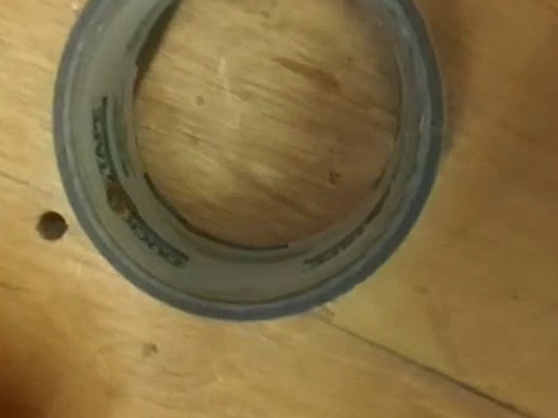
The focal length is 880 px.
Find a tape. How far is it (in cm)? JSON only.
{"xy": [215, 278], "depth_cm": 22.8}
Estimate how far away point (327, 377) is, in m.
0.268
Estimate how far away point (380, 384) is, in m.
0.264
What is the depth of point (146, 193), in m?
0.251
